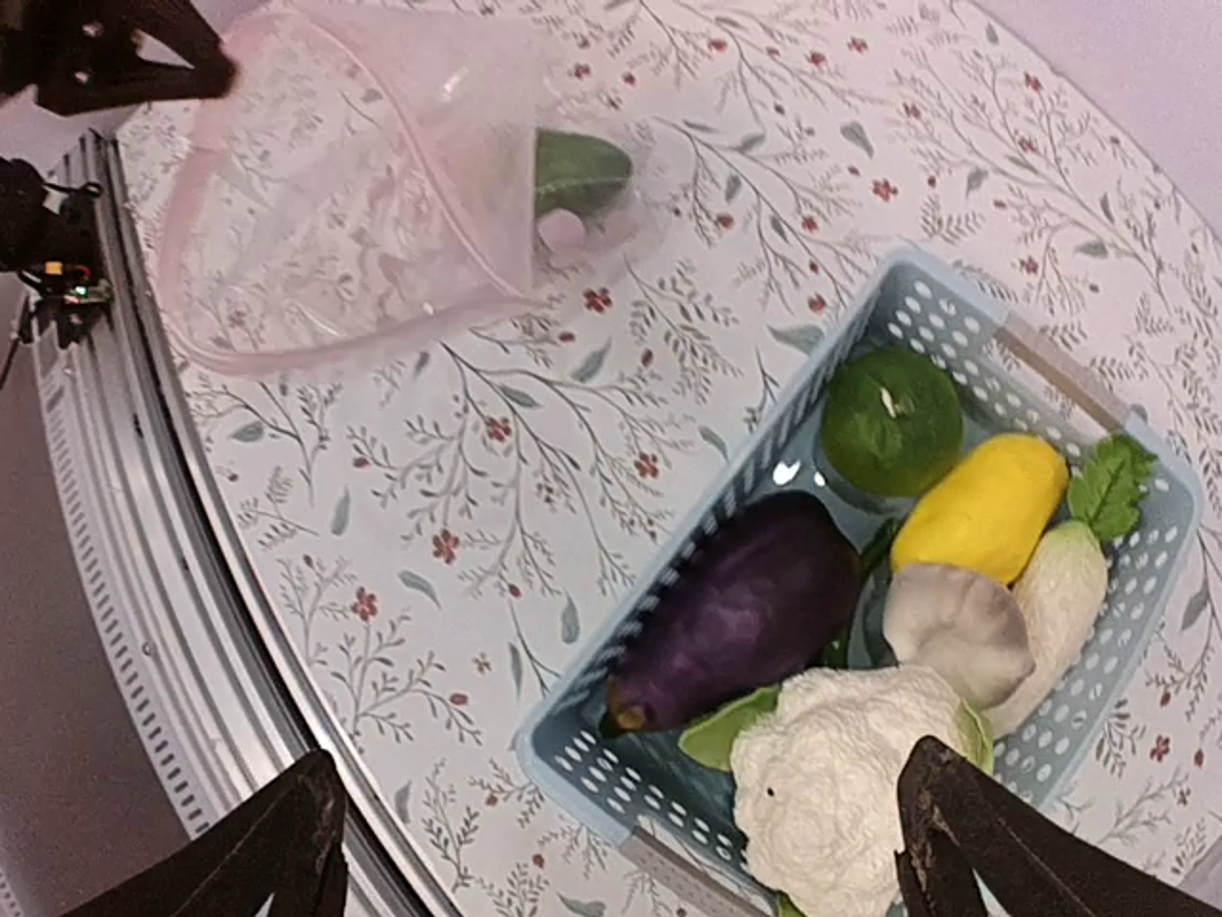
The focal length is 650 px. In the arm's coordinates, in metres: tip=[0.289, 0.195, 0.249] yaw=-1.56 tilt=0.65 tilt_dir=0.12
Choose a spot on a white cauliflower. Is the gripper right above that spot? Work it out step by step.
White cauliflower: at (816, 768)
Spot straight below the gripper: (657, 668)
Error right in the image ≈ 0.062 m
Error up in the image ≈ -0.040 m
Image right, in the arm's axes = (cos(yaw), sin(yaw)) = (cos(-1.56), sin(-1.56)) = (0.011, -1.000)
Image up, in the arm's axes = (-sin(yaw), cos(yaw)) = (1.000, 0.011)
Move = error right × image right + error up × image up = 0.062 × (0.011, -1.000) + (-0.040) × (1.000, 0.011) = (-0.039, -0.062) m
Goal = tip + move = (0.289, 0.195) + (-0.039, -0.062) = (0.250, 0.133) m
Distance to move = √((-0.039)² + (-0.062)²) = 0.073 m
Lined up (within 0.02 m)? 0.073 ≥ 0.02, so no
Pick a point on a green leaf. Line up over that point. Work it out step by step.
Green leaf: at (1104, 495)
Spot straight below the gripper: (657, 668)
Error right in the image ≈ 0.230 m
Error up in the image ≈ 0.063 m
Image right, in the arm's axes = (cos(yaw), sin(yaw)) = (cos(-1.56), sin(-1.56)) = (0.011, -1.000)
Image up, in the arm's axes = (-sin(yaw), cos(yaw)) = (1.000, 0.011)
Move = error right × image right + error up × image up = 0.230 × (0.011, -1.000) + 0.063 × (1.000, 0.011) = (0.066, -0.229) m
Goal = tip + move = (0.289, 0.195) + (0.066, -0.229) = (0.355, -0.034) m
Distance to move = √(0.066² + (-0.229)²) = 0.238 m
Already lined up (within 0.02 m)? 0.238 ≥ 0.02, so no
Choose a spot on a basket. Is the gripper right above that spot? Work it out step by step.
Basket: at (631, 784)
Spot straight below the gripper: (657, 668)
Error right in the image ≈ -0.015 m
Error up in the image ≈ -0.060 m
Image right, in the arm's axes = (cos(yaw), sin(yaw)) = (cos(-1.56), sin(-1.56)) = (0.011, -1.000)
Image up, in the arm's axes = (-sin(yaw), cos(yaw)) = (1.000, 0.011)
Move = error right × image right + error up × image up = -0.015 × (0.011, -1.000) + (-0.060) × (1.000, 0.011) = (-0.060, 0.014) m
Goal = tip + move = (0.289, 0.195) + (-0.060, 0.014) = (0.229, 0.209) m
Distance to move = √((-0.060)² + 0.014²) = 0.062 m
Lined up (within 0.02 m)? 0.062 ≥ 0.02, so no
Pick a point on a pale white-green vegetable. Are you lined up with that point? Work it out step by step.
Pale white-green vegetable: at (951, 619)
Spot straight below the gripper: (657, 668)
Error right in the image ≈ 0.132 m
Error up in the image ≈ 0.013 m
Image right, in the arm's axes = (cos(yaw), sin(yaw)) = (cos(-1.56), sin(-1.56)) = (0.011, -1.000)
Image up, in the arm's axes = (-sin(yaw), cos(yaw)) = (1.000, 0.011)
Move = error right × image right + error up × image up = 0.132 × (0.011, -1.000) + 0.013 × (1.000, 0.011) = (0.014, -0.132) m
Goal = tip + move = (0.289, 0.195) + (0.014, -0.132) = (0.303, 0.063) m
Distance to move = √(0.014² + (-0.132)²) = 0.133 m
Lined up (within 0.02 m)? 0.133 ≥ 0.02, so no
